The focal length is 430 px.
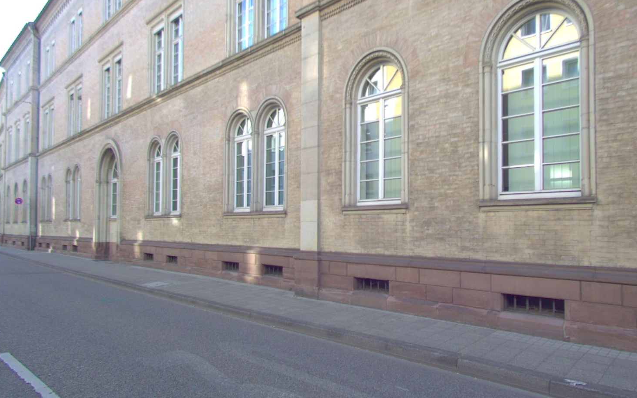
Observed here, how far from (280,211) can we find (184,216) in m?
4.77

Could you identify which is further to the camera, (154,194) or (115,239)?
(115,239)

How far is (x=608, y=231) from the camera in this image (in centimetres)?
511

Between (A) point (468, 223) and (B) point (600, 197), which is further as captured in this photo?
(A) point (468, 223)

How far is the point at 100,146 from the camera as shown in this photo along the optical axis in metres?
20.0

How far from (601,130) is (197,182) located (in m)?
10.8

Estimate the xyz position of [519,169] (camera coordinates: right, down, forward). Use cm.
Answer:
(315, -44, 663)

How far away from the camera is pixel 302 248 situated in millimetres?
9095

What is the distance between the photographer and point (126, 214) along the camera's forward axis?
684 inches

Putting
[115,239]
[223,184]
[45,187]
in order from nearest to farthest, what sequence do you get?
1. [223,184]
2. [115,239]
3. [45,187]

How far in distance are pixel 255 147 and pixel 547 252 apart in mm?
7538

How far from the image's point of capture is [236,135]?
40.4 ft

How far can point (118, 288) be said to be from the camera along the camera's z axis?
11876 millimetres

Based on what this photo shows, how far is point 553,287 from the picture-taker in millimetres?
5444

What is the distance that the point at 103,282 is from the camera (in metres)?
12.8

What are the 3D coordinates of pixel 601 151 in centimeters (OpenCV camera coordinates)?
(352, -58, 521)

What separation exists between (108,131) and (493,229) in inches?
701

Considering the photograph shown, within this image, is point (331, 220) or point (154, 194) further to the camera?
point (154, 194)

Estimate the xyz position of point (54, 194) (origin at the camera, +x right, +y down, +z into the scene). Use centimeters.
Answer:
(-1492, -25, 2544)

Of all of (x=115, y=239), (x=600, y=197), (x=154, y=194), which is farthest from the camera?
(x=115, y=239)

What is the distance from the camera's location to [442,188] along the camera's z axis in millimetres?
6845

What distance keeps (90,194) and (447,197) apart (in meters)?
19.0

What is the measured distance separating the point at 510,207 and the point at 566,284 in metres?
1.23
